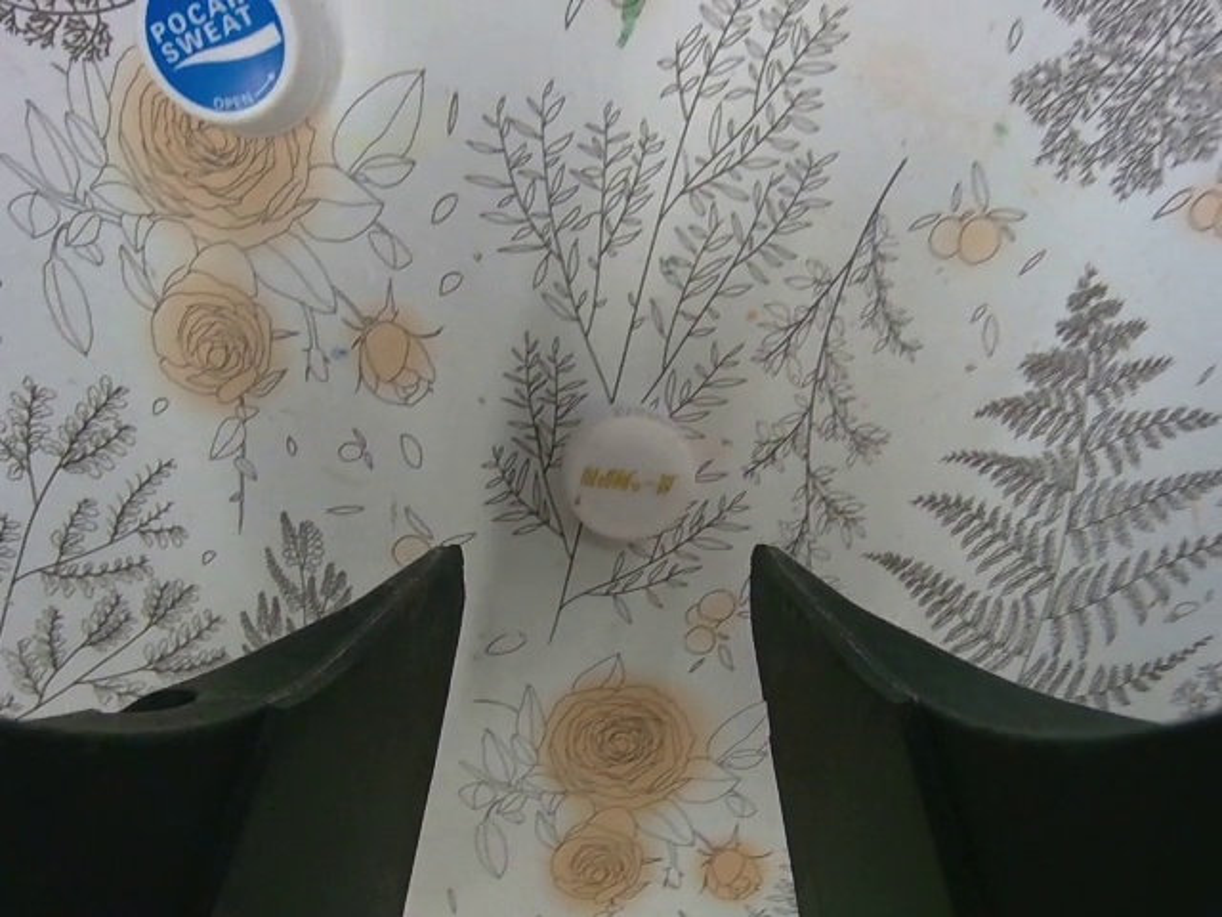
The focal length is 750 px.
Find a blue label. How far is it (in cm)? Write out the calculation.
Position in the image: (218, 48)
Opposite edges: (151, 56), (283, 56)
Size in pixels = 283 − 151 = 132 px
Physical size ≈ 2.3 cm
Distance from the camera = focal length × physical size / size in pixels = 750 × 2.3 / 132 = 13.1 cm
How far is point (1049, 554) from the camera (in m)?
0.19
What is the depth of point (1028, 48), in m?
0.16
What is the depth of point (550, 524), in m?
0.18
